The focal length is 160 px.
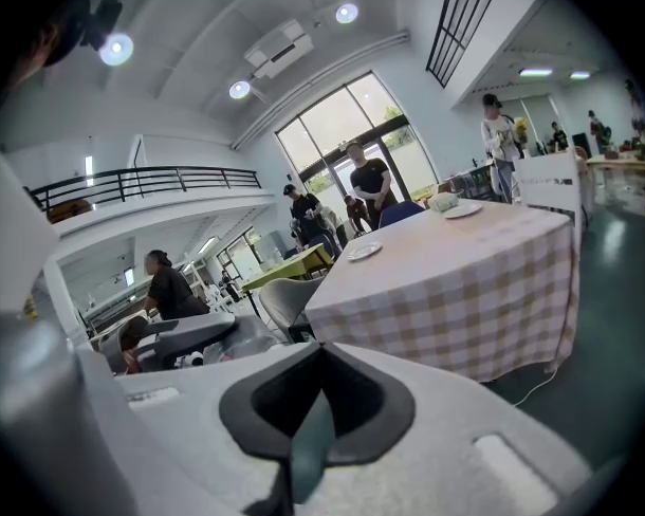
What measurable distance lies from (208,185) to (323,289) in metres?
4.237

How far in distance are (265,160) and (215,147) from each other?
5.210ft

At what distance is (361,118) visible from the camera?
3571mm

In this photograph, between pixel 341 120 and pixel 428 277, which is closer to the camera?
pixel 428 277

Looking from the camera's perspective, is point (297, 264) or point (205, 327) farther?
point (297, 264)

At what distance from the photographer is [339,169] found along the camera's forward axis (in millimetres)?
4325

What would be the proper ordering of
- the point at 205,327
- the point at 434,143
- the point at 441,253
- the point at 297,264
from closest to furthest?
the point at 205,327, the point at 441,253, the point at 297,264, the point at 434,143

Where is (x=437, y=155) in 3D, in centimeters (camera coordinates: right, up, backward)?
(288.8, 259.0, -312.3)

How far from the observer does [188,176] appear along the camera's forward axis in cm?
274.7

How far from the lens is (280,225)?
196.74 inches

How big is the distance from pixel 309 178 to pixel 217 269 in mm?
5133

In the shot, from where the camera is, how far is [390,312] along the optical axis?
0.995 feet

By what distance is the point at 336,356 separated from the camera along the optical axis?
3.21 inches

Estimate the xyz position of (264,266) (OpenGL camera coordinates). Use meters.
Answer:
(-0.804, -0.124, -2.149)

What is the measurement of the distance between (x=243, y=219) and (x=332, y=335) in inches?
217.11

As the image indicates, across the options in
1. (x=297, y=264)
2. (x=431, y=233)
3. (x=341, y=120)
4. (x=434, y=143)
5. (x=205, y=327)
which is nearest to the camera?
(x=205, y=327)

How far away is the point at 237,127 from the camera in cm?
396.1

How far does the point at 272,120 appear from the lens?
3838mm

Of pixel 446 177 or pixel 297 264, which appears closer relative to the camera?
pixel 297 264

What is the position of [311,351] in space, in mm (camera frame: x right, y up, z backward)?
(-7, -57, -88)

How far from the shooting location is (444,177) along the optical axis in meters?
3.235

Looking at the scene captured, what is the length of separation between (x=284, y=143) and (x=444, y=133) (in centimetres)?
456.6

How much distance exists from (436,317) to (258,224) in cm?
565.7
